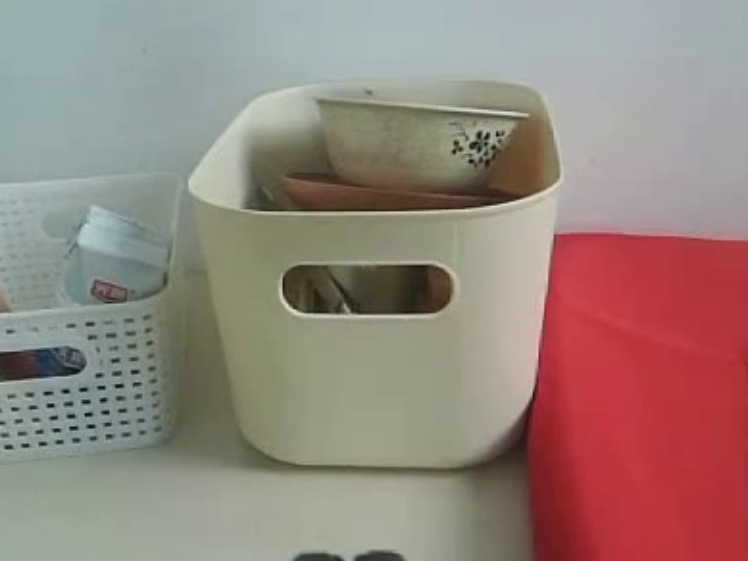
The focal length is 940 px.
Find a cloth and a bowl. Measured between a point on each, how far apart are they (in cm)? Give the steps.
Cloth: at (745, 419), depth ≈ 48.2 cm
Bowl: at (381, 145), depth ≈ 52.0 cm
Gap in the image plane ≈ 23.5 cm
Depth gap = 52.0 - 48.2 = 3.8 cm
Total distance = sqrt(gap in the image plane^2 + depth gap^2) = sqrt(23.5^2 + 3.8^2) = 23.8 cm
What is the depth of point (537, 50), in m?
0.620
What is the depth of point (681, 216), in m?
0.667
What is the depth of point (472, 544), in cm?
43.2
